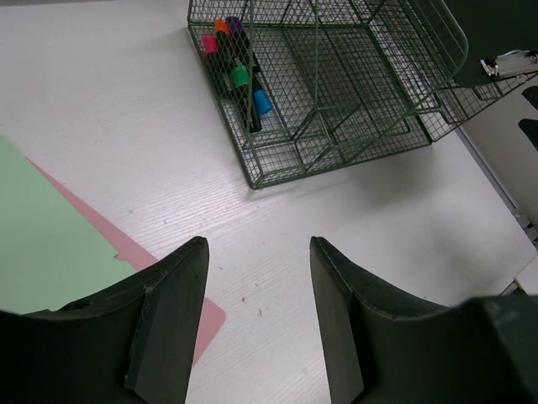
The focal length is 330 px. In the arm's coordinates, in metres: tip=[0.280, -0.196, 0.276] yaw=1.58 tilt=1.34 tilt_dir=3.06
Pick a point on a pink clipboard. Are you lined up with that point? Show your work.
Pink clipboard: pixel (129, 250)
Going straight down, the gripper lands at: (188, 313)
Offset right in the picture ≈ -0.073 m
Offset up in the picture ≈ 0.066 m
Picture right, in the arm's axes = (cos(yaw), sin(yaw)) = (cos(1.58), sin(1.58)) = (-0.009, 1.000)
Picture up, in the arm's axes = (-sin(yaw), cos(yaw)) = (-1.000, -0.009)
Move = offset right × picture right + offset up × picture up = -0.073 × (-0.009, 1.000) + 0.066 × (-1.000, -0.009) = (-0.065, -0.074) m
New position = tip + move = (0.280, -0.196) + (-0.065, -0.074) = (0.215, -0.270) m
Length of the move = √((-0.065)² + (-0.074)²) = 0.098 m
Lined up (within 0.02 m)? 0.098 ≥ 0.02, so no
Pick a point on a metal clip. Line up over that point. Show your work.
Metal clip: pixel (513, 63)
Going straight down, the gripper lands at: (188, 313)
Offset right in the picture ≈ 0.320 m
Offset up in the picture ≈ 0.263 m
Picture right, in the arm's axes = (cos(yaw), sin(yaw)) = (cos(1.58), sin(1.58)) = (-0.009, 1.000)
Picture up, in the arm's axes = (-sin(yaw), cos(yaw)) = (-1.000, -0.009)
Move = offset right × picture right + offset up × picture up = 0.320 × (-0.009, 1.000) + 0.263 × (-1.000, -0.009) = (-0.266, 0.318) m
New position = tip + move = (0.280, -0.196) + (-0.266, 0.318) = (0.014, 0.122) m
Length of the move = √((-0.266)² + 0.318²) = 0.415 m
Lined up to begin with (within 0.02 m)? 0.415 ≥ 0.02, so no
